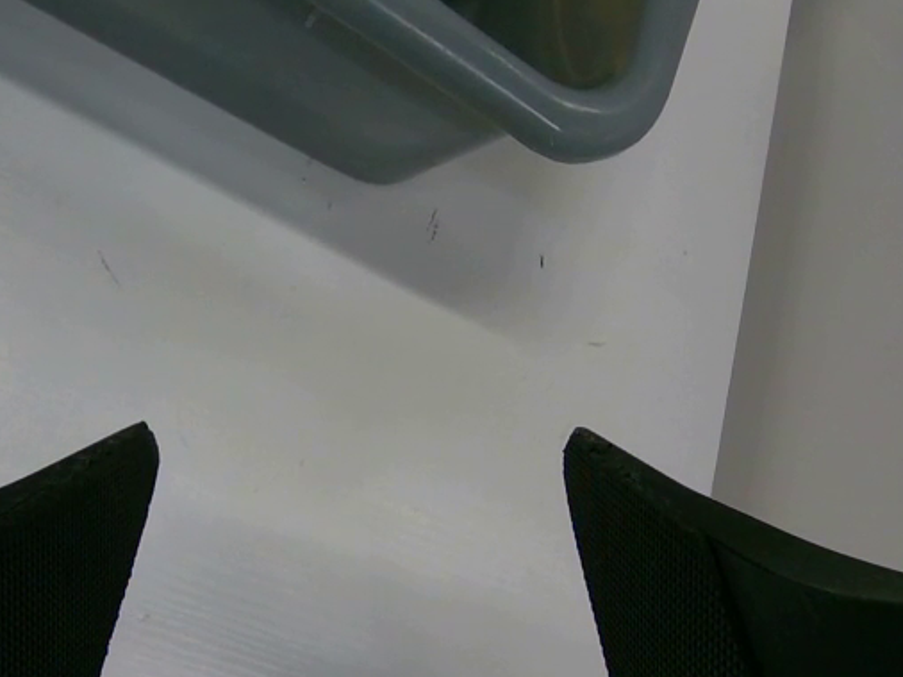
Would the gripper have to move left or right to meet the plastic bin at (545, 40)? right
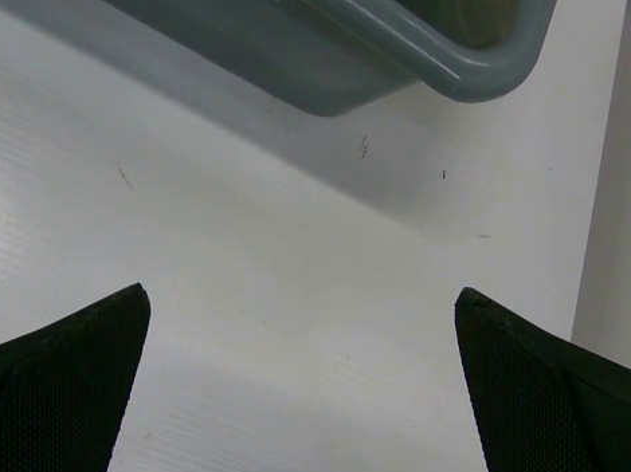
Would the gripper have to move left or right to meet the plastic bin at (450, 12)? right
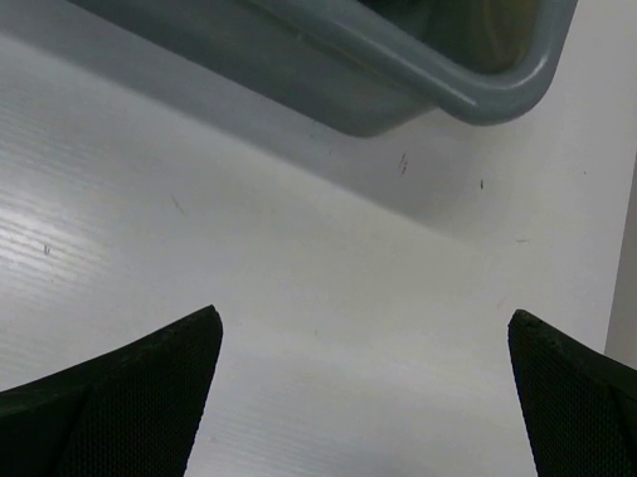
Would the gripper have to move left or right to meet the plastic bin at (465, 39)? right
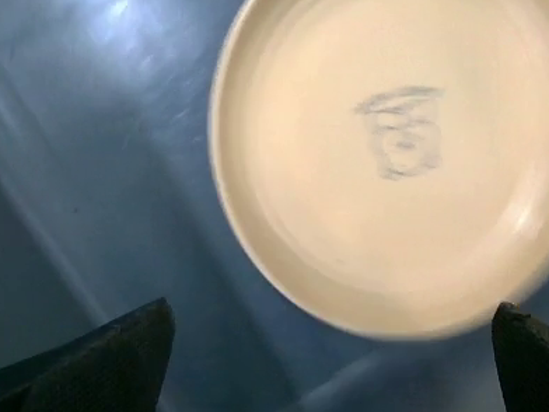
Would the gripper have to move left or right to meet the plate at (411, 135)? right
